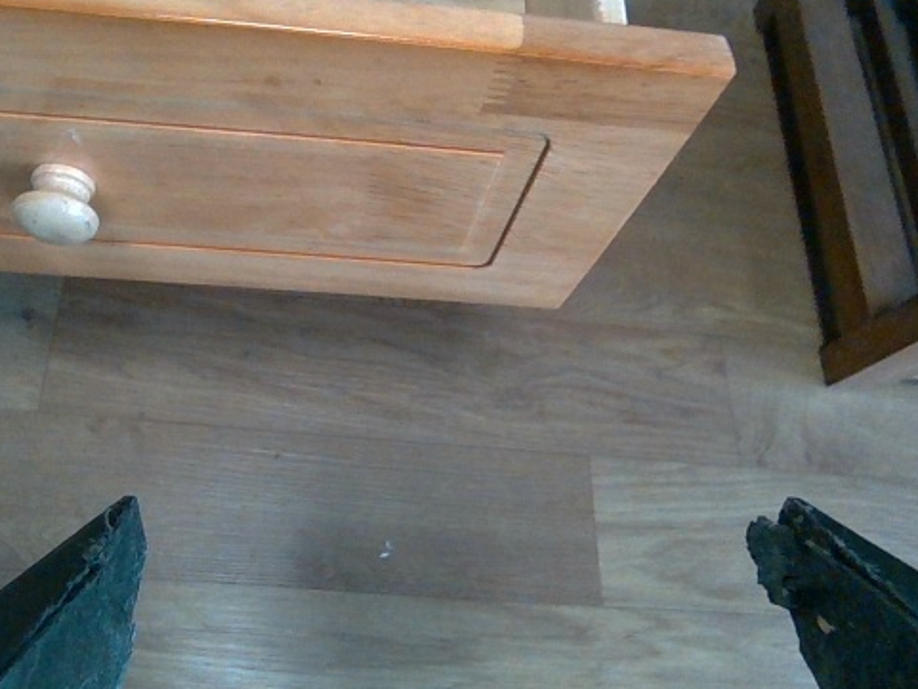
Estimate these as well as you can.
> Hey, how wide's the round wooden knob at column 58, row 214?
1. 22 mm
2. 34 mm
1. 22 mm
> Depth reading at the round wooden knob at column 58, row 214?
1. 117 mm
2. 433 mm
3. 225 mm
3. 225 mm
